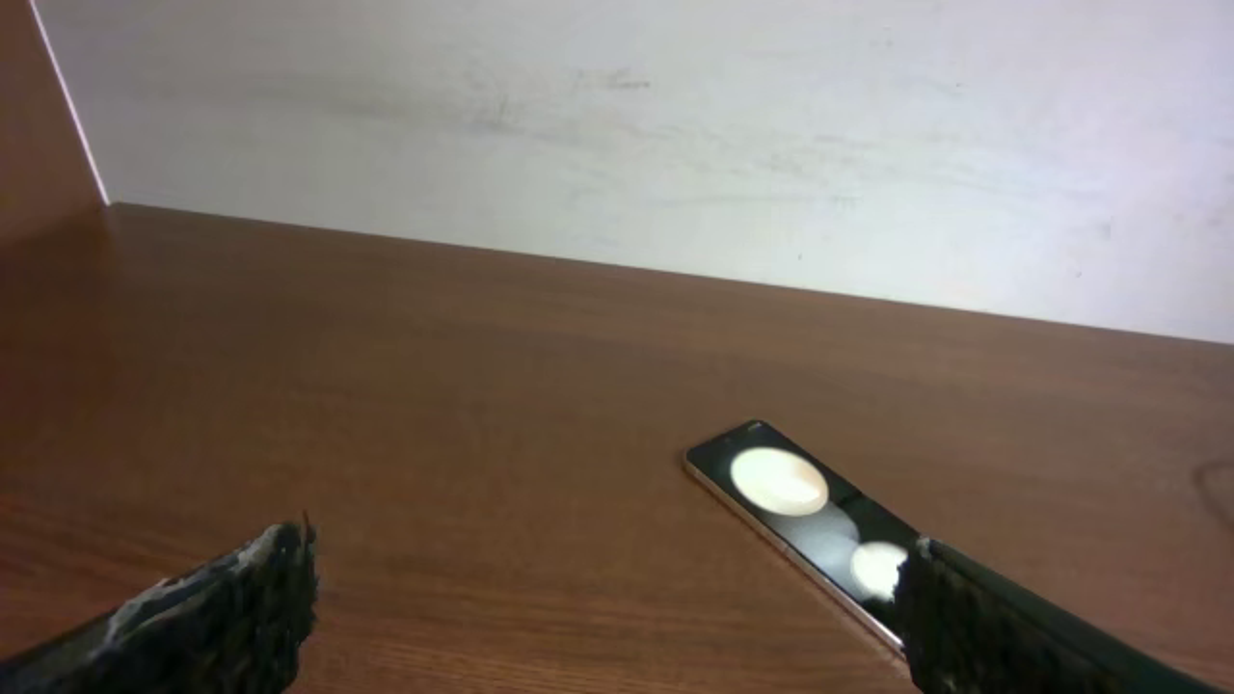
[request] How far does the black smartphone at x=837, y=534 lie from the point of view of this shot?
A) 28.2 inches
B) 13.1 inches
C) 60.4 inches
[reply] B)
